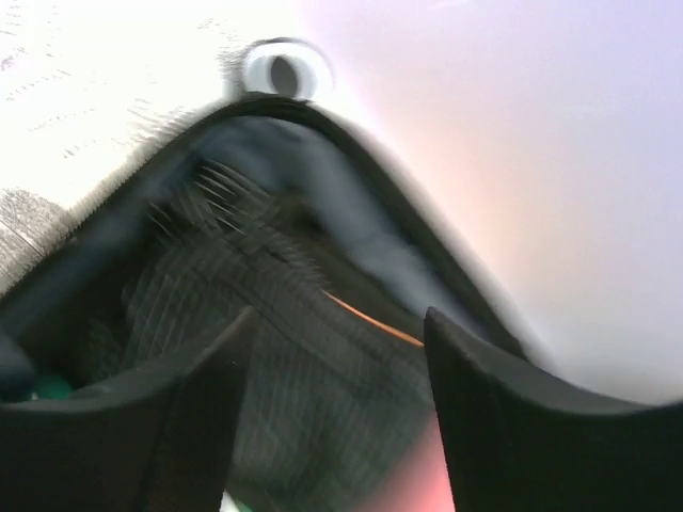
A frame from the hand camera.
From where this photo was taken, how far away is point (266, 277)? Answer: The depth is 22.9 centimetres.
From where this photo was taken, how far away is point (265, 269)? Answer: The depth is 23.0 centimetres.
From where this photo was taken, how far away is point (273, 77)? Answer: The depth is 34.9 centimetres.
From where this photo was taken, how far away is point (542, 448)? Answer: The depth is 6.1 centimetres.
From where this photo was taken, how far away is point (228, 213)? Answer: The depth is 22.6 centimetres.
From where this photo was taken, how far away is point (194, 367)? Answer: The depth is 9.2 centimetres.
